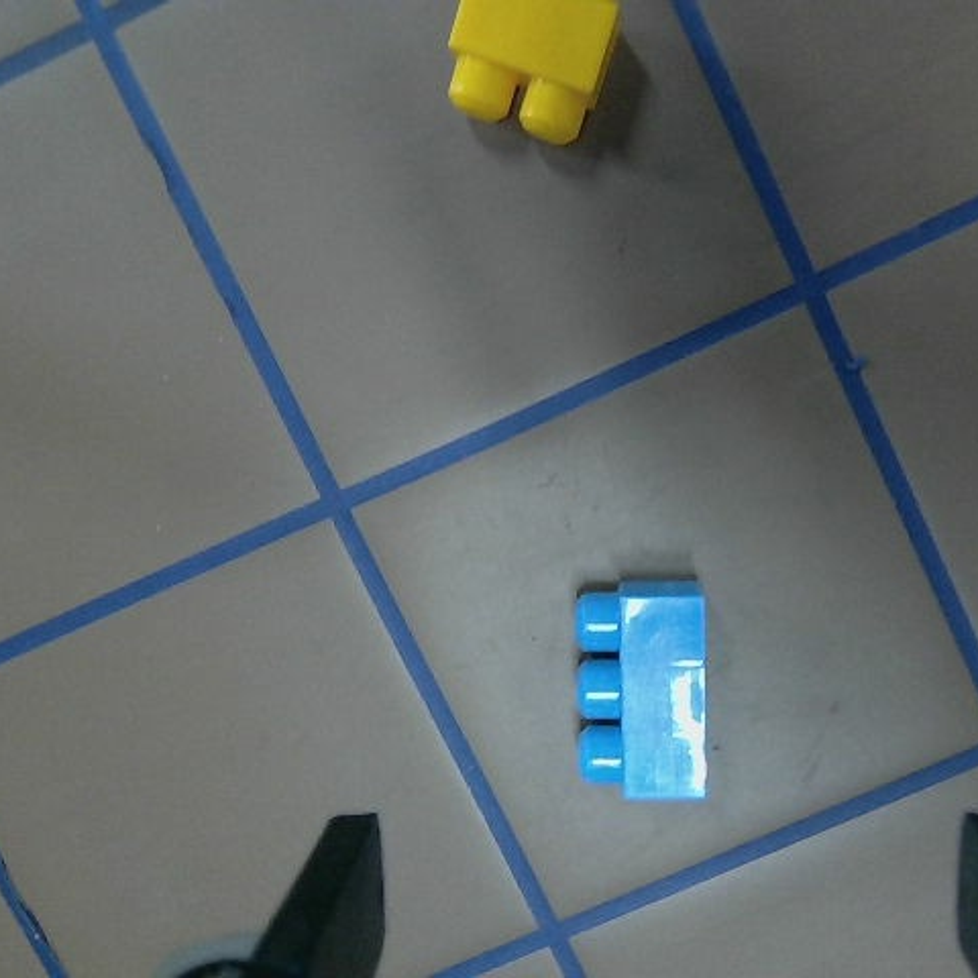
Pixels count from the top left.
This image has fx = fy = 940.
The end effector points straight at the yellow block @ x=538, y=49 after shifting 0.040 m left and 0.211 m up.
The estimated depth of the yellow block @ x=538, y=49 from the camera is 0.385 m.
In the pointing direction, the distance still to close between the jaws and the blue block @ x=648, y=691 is 0.250 m.
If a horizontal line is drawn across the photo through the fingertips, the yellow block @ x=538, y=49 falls above it.
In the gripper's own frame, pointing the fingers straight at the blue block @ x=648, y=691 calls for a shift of 0.006 m right and 0.059 m down.
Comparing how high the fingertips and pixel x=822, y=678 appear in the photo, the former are lower.
